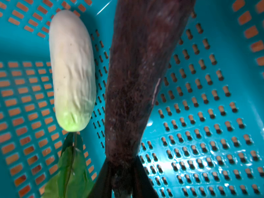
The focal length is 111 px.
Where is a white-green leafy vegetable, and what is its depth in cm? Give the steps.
Pixel: (73, 71)
Endpoints: (52, 72), (94, 68)
Size in pixels = √((94 - 52)² + (72 - 68)²) = 42 px
Real size ≈ 4.7 cm
Depth = focal length · real size / size in pixels = 111 · 4.7 / 42 = 12.4 cm
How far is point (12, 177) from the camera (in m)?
0.11
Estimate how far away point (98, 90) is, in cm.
16.0
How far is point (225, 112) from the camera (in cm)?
10.7
